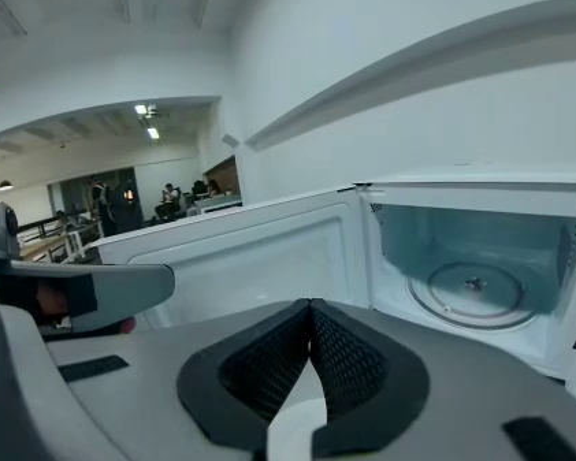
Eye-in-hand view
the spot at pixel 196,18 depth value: 70.1 inches
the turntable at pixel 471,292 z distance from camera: 11.0 inches
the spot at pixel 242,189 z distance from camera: 106.8 inches
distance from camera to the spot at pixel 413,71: 26.3 inches
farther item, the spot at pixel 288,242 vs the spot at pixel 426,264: the spot at pixel 426,264
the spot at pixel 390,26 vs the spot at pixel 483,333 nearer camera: the spot at pixel 483,333
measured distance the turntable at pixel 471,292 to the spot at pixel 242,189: 105.5 inches
